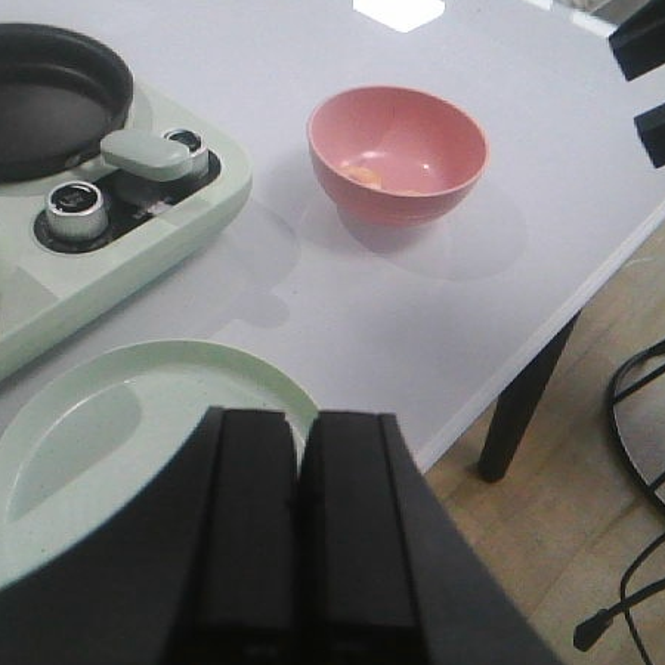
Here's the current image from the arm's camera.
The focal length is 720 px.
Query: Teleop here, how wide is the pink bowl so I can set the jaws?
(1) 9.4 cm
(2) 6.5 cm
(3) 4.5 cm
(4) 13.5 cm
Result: 4
